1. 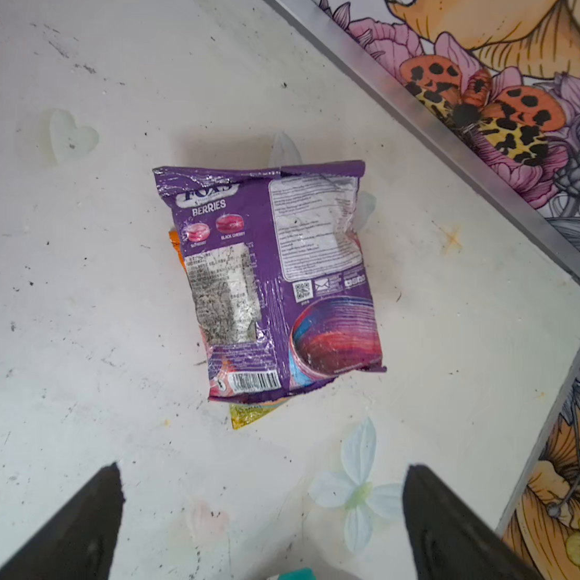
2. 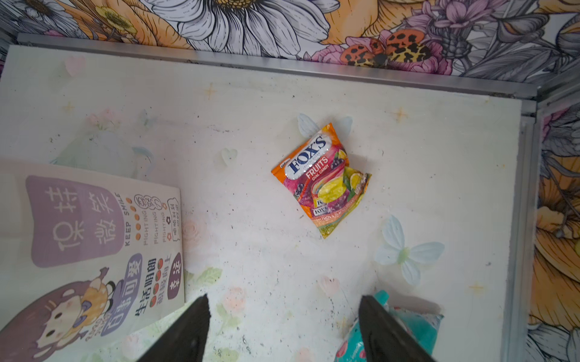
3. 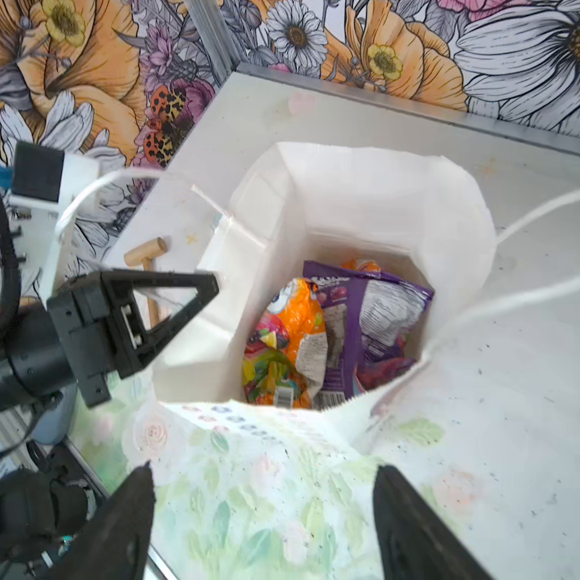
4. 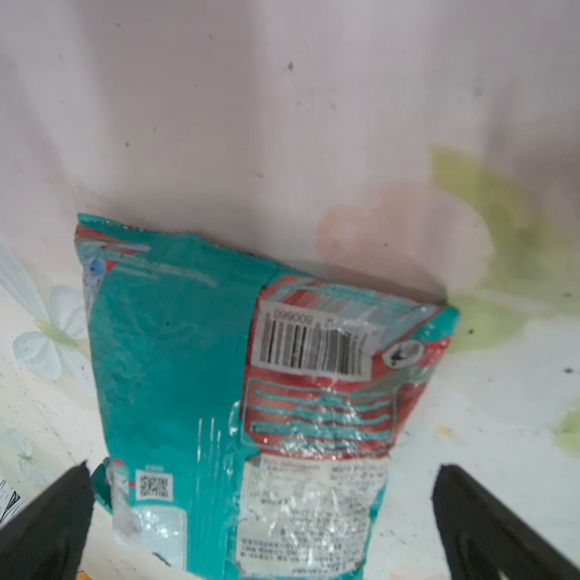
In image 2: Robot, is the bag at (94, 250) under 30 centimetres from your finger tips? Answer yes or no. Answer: Yes
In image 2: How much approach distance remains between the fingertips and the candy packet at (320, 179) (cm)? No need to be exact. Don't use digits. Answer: Twenty-five centimetres
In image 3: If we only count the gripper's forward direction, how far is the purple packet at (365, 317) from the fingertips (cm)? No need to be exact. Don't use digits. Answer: Twenty-one centimetres
